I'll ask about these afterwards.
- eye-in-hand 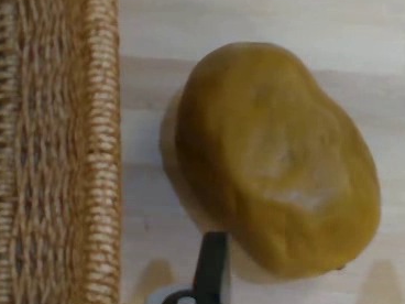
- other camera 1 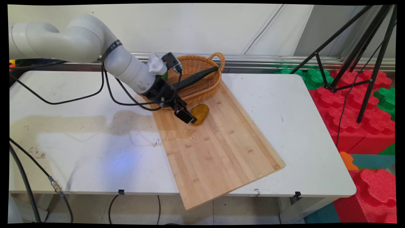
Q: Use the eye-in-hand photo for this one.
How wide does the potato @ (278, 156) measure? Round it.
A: 0.09m
